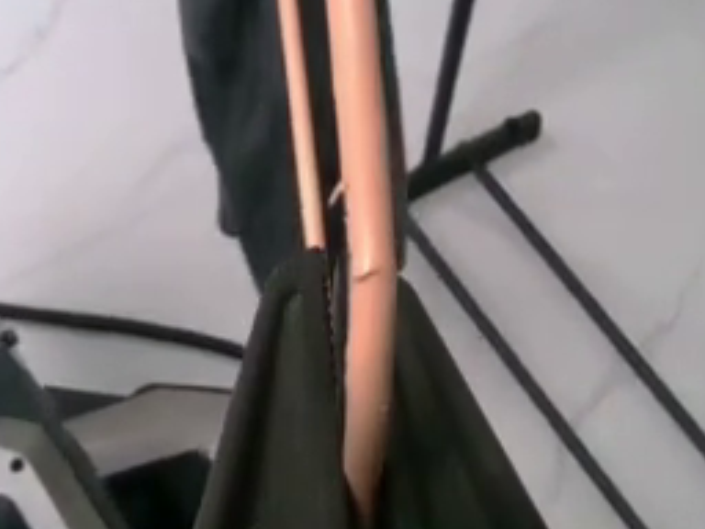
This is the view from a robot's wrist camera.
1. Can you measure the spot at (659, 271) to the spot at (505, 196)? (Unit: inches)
9.4 inches
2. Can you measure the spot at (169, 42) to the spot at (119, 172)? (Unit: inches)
9.8 inches
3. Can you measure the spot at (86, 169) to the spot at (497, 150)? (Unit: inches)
24.2 inches
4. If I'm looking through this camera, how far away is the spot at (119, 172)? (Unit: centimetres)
131.8 centimetres
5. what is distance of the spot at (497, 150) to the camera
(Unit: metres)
1.376 metres
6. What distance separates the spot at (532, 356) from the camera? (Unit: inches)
48.6 inches
